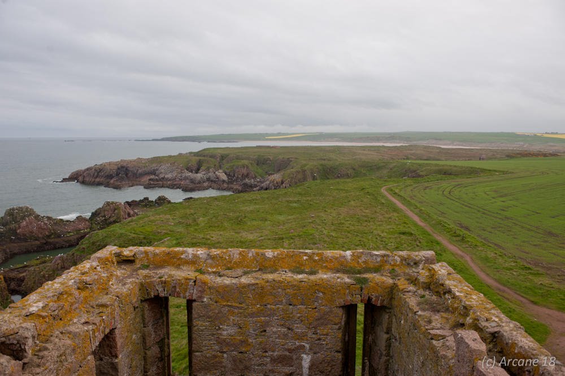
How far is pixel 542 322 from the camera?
1153 centimetres

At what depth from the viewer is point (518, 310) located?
40.4 feet

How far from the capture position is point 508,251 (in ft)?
60.4

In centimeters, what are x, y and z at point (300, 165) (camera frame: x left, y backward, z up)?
(-415, -7156, 513)

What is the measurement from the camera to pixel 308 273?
310 inches

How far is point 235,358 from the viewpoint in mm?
7812

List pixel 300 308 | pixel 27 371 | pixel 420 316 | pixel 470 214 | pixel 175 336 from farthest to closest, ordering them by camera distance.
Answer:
pixel 470 214 > pixel 175 336 > pixel 300 308 > pixel 420 316 > pixel 27 371

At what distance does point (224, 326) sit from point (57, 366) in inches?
136

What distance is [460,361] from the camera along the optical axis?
4.69 metres

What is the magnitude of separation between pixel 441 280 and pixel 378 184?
132ft

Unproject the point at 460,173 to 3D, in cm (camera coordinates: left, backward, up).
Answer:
(-2884, -4988, 229)

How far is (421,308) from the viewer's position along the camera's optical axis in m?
6.60

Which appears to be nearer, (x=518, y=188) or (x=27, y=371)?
(x=27, y=371)

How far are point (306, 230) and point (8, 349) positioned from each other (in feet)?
66.6

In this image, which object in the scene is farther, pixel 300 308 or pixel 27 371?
pixel 300 308

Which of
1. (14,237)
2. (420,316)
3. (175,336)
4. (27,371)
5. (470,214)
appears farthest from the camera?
(14,237)

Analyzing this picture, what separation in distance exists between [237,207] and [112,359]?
29126mm

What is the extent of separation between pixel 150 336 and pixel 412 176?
174 feet

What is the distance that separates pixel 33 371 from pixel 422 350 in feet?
22.2

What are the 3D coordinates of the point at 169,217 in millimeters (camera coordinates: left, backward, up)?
(11853, -32312, -3149)

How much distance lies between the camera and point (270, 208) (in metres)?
34.4

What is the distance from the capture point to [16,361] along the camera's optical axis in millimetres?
4641

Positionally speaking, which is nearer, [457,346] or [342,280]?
[457,346]
